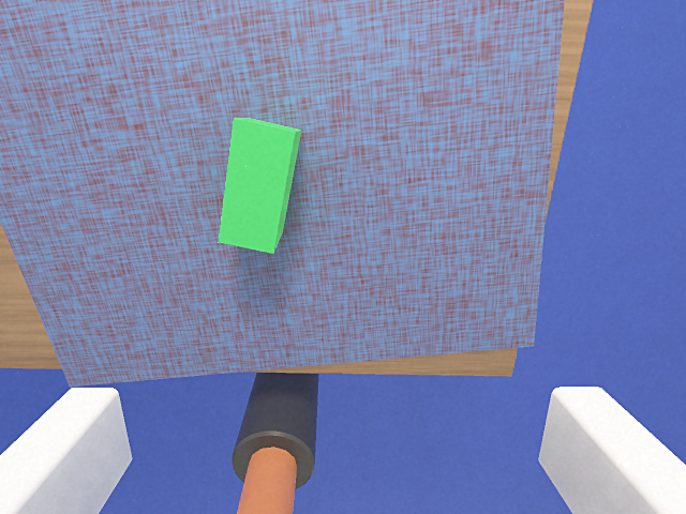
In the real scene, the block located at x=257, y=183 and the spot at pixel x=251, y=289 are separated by 0.125 meters, point to point.
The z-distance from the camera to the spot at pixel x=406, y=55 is 0.286 meters.
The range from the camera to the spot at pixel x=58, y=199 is 0.312 meters.
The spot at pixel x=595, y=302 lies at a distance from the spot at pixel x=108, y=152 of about 1.328 meters.
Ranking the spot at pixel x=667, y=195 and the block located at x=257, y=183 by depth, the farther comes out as the spot at pixel x=667, y=195.
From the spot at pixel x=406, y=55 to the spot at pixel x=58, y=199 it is 0.315 meters.
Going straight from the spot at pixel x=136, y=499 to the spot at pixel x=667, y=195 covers 2.066 meters.
